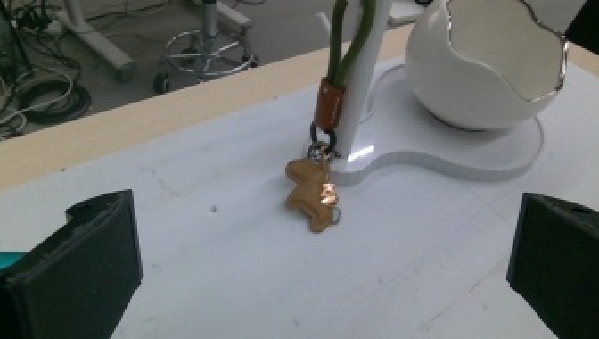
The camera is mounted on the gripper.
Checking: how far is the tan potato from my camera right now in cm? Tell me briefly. The camera can't see the tan potato from here.
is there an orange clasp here Yes
